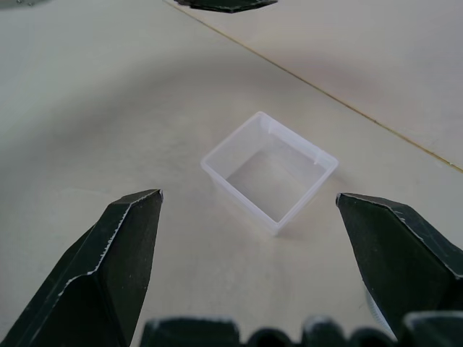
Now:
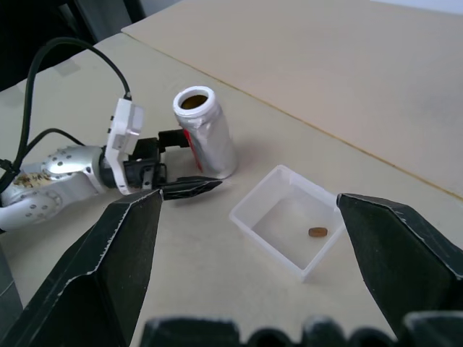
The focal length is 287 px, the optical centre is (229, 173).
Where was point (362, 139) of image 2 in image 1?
[347, 92]
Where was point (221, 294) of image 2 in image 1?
[188, 246]
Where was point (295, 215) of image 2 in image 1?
[272, 167]
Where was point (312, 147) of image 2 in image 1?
[294, 97]
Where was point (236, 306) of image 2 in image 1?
[204, 259]
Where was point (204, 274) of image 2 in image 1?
[170, 224]
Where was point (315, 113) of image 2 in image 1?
[299, 61]
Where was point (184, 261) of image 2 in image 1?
hidden
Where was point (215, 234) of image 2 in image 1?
[185, 183]
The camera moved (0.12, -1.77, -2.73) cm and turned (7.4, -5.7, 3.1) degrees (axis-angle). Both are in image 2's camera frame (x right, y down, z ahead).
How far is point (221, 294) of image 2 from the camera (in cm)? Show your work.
In image 1: (188, 246)
Lens distortion: small
With the camera's turn undone = (188, 246) rotated by (-7.4, 5.7, -3.1) degrees = (221, 288)
Parallax in y = 288 − 294 = -6 px, too small to triangulate
Depth ≈ 25.8 cm
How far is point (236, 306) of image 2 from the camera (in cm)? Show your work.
In image 1: (204, 259)
Lens distortion: small
With the camera's turn undone = (204, 259) rotated by (-7.4, 5.7, -3.1) degrees = (238, 301)
Parallax in y = 301 − 306 = -5 px, too small to triangulate
Depth ≈ 24.9 cm
